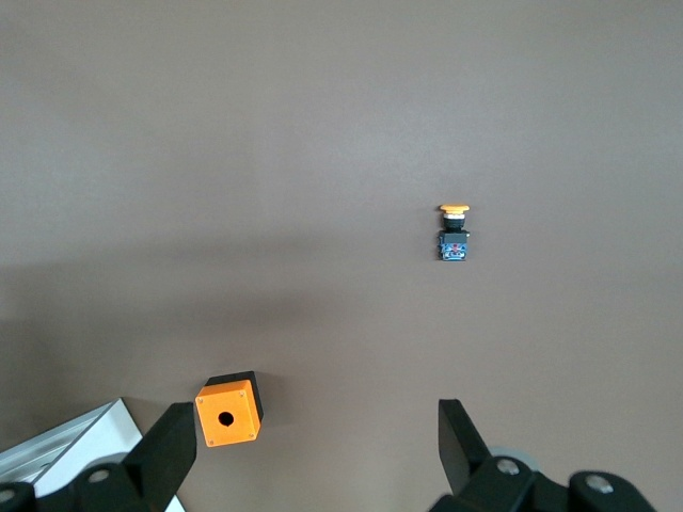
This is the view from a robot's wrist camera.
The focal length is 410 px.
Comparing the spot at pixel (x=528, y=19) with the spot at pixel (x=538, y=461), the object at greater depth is the spot at pixel (x=538, y=461).
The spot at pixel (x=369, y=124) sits 56.8 centimetres from the camera.
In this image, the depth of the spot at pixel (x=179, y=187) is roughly 58.1 centimetres.
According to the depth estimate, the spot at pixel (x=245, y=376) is 62.0 centimetres from the camera.
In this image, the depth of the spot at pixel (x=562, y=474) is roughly 65.8 centimetres.
